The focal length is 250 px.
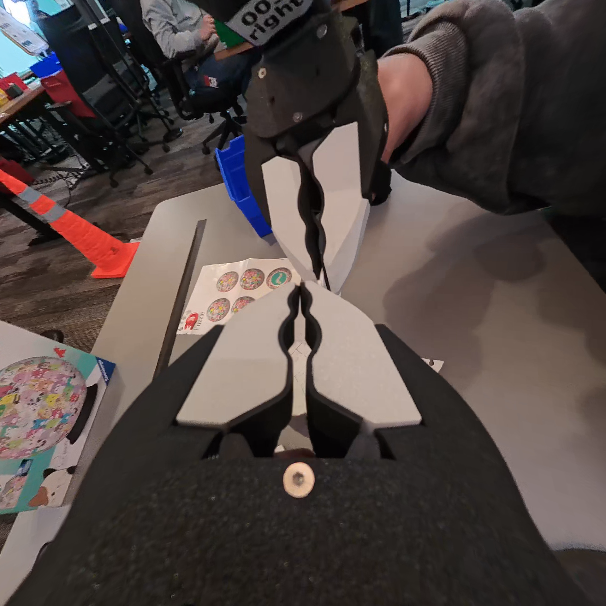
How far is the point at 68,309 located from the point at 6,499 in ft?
6.11

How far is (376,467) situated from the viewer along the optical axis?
51 millimetres

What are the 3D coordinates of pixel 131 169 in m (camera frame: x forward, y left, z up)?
(2.662, 1.796, 1.403)

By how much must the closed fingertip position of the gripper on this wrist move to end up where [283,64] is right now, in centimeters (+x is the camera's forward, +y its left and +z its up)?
(0.6, 1.0, 13.0)

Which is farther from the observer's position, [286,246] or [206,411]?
[286,246]

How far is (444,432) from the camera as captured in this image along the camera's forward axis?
0.199 ft

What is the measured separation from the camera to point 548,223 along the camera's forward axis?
35.1 cm

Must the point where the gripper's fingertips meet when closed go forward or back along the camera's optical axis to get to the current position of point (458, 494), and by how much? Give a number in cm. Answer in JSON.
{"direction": "back", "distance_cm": 9.3}

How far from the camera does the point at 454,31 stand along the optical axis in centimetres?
18.1

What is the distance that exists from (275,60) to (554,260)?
386 mm

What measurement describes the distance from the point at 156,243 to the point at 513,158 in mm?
644

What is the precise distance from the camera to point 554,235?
33.9cm

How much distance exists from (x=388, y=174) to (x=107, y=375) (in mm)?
495

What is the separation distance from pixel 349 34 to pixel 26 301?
2699mm

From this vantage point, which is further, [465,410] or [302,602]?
[465,410]

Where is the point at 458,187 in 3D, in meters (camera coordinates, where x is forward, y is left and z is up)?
(0.250, -0.153, 0.114)

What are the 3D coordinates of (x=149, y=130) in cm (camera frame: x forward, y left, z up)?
(311.9, 188.8, 212.0)

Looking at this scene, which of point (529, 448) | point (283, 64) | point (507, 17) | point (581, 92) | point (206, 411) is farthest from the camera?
point (529, 448)

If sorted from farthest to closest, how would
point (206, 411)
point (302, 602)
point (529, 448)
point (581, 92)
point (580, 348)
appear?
1. point (580, 348)
2. point (529, 448)
3. point (581, 92)
4. point (206, 411)
5. point (302, 602)

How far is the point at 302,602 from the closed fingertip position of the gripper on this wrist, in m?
0.12

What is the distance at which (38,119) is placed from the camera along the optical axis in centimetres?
389.6

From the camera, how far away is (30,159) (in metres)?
3.85

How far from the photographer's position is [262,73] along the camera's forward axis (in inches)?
6.17

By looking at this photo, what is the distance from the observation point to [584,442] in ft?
0.75

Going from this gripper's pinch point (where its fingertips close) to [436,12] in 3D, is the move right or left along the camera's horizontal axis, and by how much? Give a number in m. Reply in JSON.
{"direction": "right", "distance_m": 0.097}

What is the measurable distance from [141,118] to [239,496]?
4.42 m

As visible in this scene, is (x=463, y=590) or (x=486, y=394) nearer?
(x=463, y=590)
